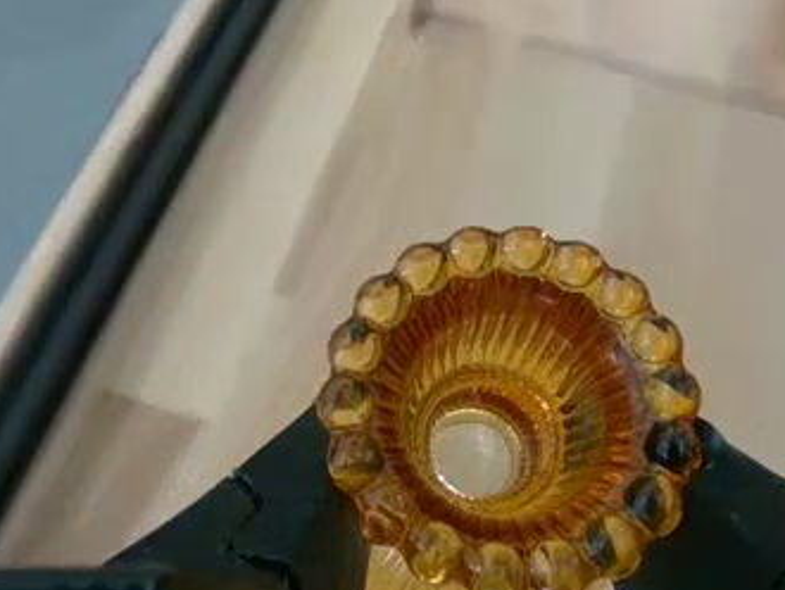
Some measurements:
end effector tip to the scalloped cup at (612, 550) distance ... 3.7 centimeters
